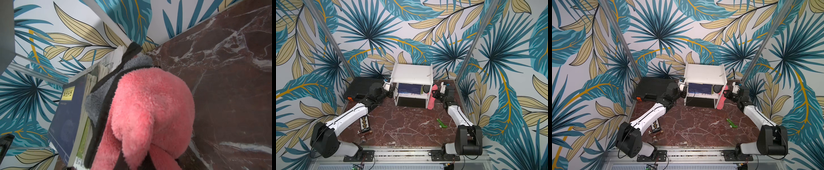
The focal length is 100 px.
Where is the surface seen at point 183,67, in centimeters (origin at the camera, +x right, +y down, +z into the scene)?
(15.6, -4.7, 29.8)

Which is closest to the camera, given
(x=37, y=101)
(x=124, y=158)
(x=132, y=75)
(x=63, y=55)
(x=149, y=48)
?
(x=124, y=158)

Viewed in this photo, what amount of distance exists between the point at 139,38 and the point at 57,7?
1.025 ft

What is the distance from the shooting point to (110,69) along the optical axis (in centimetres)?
19.4

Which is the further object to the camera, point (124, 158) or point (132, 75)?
point (132, 75)

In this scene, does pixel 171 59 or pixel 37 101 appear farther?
pixel 37 101

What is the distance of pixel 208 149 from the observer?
19.7 cm

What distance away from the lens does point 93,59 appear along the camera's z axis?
0.543 m

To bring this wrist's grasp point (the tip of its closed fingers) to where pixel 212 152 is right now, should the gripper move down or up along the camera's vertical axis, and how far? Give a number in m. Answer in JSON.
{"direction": "down", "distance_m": 0.079}

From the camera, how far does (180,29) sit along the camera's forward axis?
371 mm

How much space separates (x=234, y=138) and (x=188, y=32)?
0.999ft

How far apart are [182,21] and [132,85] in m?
0.384

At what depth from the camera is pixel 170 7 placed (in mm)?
314

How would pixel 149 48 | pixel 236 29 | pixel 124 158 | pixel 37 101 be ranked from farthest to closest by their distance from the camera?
1. pixel 37 101
2. pixel 149 48
3. pixel 236 29
4. pixel 124 158

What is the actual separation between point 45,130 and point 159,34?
2.961 ft

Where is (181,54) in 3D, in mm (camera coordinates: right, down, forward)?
(161, -90, 319)

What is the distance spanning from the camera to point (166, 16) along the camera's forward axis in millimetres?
337

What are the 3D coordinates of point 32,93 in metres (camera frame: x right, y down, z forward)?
(-0.691, 0.061, 0.650)

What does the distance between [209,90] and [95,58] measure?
0.523 metres

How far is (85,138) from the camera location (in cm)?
14.5

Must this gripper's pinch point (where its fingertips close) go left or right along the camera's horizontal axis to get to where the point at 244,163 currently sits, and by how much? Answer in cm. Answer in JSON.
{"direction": "right", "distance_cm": 18.9}

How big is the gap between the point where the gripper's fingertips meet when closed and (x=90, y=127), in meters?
0.088

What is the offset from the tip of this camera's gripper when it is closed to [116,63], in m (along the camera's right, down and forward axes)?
(-0.035, -0.088, 0.093)

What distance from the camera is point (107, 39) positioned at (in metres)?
0.430

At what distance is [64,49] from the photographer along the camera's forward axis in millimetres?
492

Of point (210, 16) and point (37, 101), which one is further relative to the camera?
point (37, 101)

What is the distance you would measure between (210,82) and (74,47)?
0.569m
